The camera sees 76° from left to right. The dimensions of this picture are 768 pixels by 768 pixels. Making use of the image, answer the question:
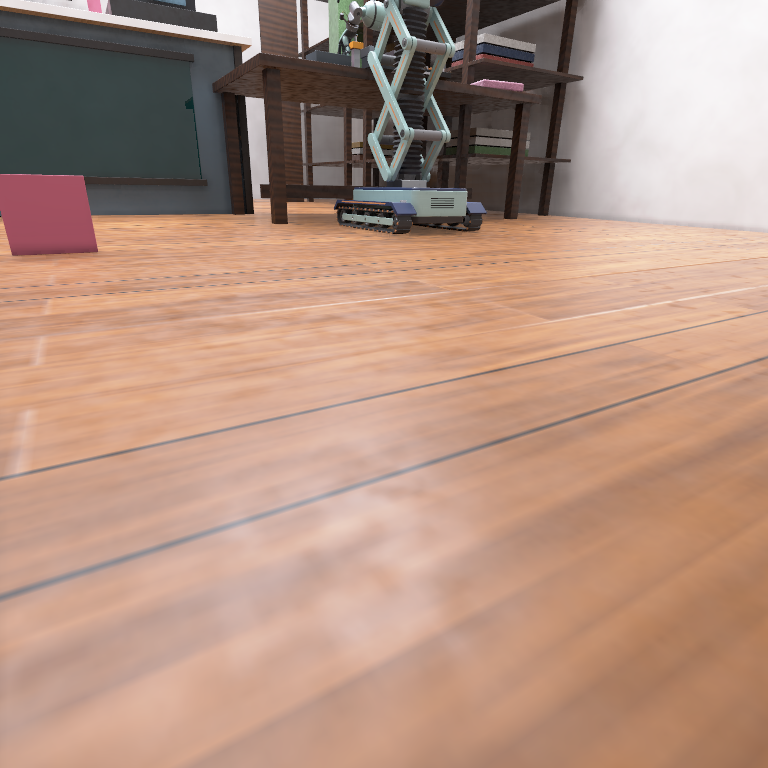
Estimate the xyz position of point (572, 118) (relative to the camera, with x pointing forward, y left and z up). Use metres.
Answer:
(3.768, -1.460, 2.056)

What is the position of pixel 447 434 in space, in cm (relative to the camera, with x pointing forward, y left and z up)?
(45.7, -6.0, -4.7)

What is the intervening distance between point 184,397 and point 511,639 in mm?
406

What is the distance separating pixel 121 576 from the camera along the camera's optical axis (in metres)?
0.285

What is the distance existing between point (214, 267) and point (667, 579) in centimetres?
126.3

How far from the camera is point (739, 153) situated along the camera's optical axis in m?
2.874

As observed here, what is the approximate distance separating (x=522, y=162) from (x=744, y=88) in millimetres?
1264

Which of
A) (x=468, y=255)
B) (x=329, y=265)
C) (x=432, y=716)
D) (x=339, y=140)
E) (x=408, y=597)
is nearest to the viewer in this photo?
(x=432, y=716)

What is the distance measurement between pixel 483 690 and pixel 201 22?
12.759ft

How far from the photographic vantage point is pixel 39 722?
20.8cm

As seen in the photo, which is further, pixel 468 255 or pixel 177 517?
pixel 468 255

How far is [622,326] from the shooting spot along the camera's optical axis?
82.9cm

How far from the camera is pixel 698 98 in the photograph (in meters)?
3.007

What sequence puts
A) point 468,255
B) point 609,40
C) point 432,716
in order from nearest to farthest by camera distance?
point 432,716
point 468,255
point 609,40

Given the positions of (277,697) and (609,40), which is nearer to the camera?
(277,697)

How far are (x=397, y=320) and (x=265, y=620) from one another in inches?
24.72

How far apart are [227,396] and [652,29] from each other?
399.8cm

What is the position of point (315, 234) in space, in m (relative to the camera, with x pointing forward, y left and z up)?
(2.186, 0.308, 0.672)

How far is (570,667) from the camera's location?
23.7 centimetres

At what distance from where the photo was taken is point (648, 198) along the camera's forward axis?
11.079ft

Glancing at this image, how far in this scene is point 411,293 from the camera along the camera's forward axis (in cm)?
104.4

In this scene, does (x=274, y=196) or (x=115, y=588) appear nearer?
(x=115, y=588)

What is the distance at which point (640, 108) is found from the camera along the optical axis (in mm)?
3316
